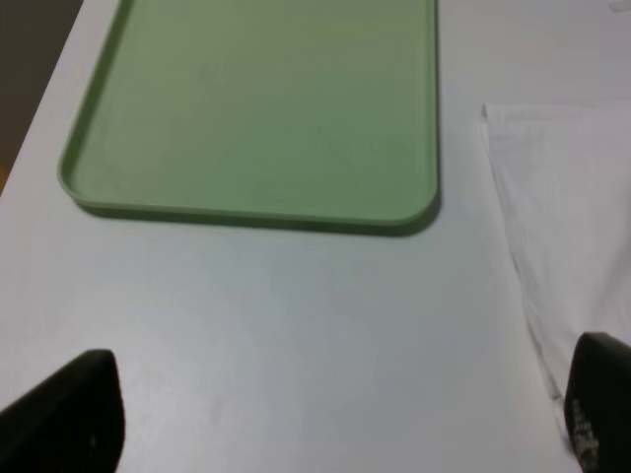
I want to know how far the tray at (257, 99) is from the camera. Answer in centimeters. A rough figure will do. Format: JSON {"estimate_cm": 41}
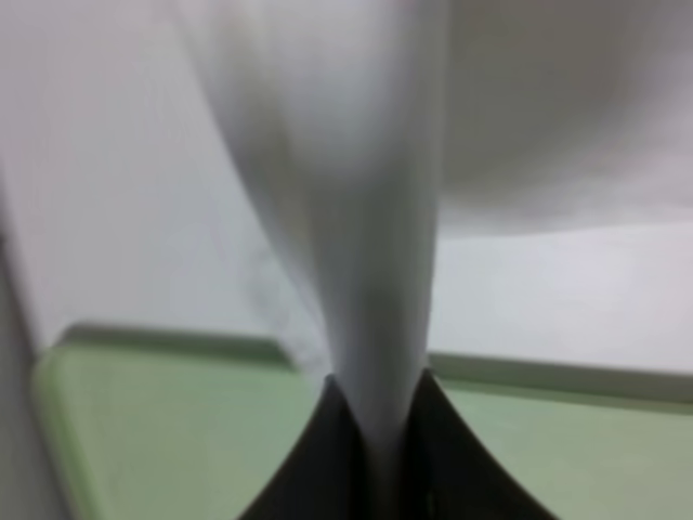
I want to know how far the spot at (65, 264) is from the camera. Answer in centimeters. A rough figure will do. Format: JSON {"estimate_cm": 31}
